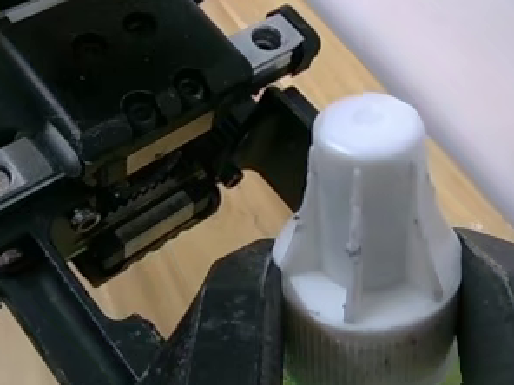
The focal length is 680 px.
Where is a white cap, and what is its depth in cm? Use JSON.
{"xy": [367, 255], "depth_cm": 8.0}
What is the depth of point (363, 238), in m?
0.079
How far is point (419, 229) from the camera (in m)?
0.081
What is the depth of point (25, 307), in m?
0.116
